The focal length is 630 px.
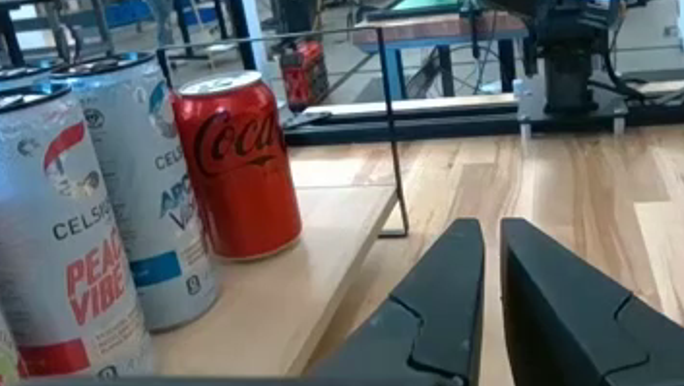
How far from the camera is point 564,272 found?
8.0 cm

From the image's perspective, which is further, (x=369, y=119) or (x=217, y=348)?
(x=369, y=119)

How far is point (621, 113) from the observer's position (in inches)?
26.58

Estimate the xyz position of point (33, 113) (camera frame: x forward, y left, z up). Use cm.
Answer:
(28.3, 12.8, 3.4)

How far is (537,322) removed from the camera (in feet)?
0.258

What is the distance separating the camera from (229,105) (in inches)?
16.42

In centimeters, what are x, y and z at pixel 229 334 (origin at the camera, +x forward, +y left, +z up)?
(38.0, 6.2, -8.0)

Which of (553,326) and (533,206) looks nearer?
(553,326)

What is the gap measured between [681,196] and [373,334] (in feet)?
1.748

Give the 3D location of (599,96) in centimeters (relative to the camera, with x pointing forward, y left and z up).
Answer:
(72.5, -31.4, 11.7)

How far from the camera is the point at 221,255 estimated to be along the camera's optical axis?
46.3 centimetres

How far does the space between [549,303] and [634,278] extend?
0.394m

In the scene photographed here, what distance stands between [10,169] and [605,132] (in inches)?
23.58

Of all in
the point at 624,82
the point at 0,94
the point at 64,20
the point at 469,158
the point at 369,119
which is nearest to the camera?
the point at 0,94

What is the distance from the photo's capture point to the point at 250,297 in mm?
412

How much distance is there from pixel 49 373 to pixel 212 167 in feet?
0.523

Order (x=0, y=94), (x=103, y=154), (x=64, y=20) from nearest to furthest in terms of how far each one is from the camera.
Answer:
(x=0, y=94)
(x=103, y=154)
(x=64, y=20)

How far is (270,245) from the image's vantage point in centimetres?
45.6

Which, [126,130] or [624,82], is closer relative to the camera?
[126,130]

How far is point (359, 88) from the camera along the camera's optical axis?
389.4 centimetres

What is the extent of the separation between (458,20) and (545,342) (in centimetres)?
171.9

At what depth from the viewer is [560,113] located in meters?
0.706

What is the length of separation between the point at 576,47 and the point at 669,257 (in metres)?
0.326
